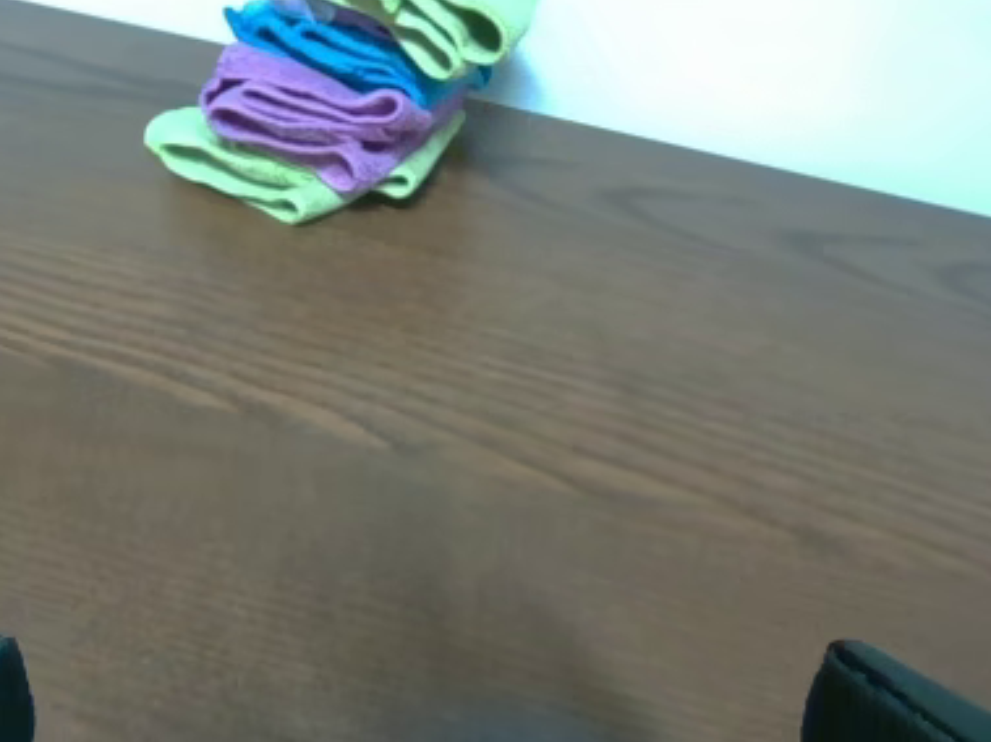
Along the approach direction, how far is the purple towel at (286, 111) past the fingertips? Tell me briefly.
About 37.9 centimetres along the axis.

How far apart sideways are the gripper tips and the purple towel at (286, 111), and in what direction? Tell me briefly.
6.4 centimetres to the left.

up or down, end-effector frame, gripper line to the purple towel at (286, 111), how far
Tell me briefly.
Jog 0.7 centimetres up.

